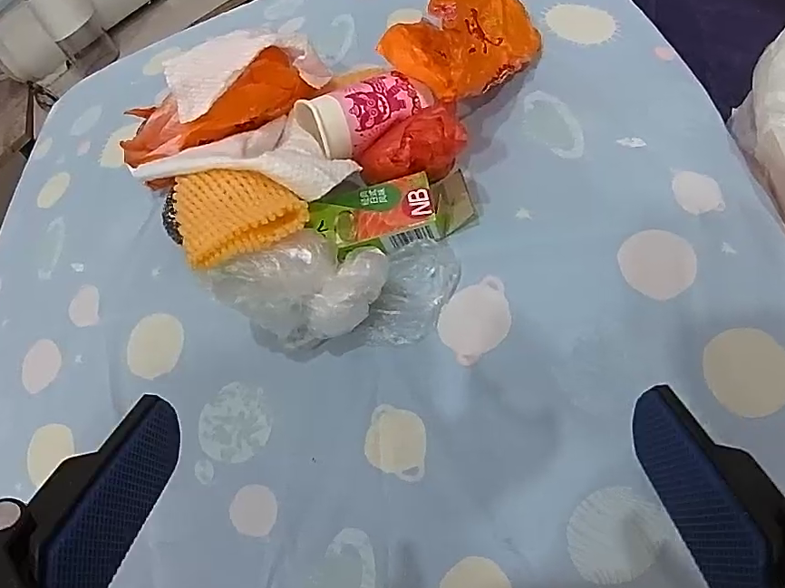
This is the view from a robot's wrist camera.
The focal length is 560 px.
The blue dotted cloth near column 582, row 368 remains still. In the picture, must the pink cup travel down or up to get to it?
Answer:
Down
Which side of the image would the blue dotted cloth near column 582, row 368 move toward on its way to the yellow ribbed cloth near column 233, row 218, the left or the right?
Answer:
Left
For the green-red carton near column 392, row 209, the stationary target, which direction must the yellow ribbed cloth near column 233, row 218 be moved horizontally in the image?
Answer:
Right
